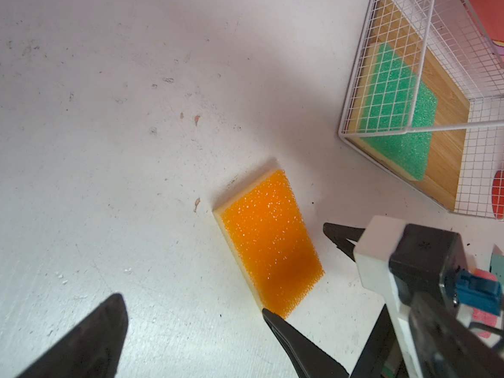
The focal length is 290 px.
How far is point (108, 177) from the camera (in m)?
0.194
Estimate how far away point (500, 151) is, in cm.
63.8
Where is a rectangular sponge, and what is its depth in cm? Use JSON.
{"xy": [260, 221], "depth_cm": 25.3}
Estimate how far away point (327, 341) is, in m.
0.314
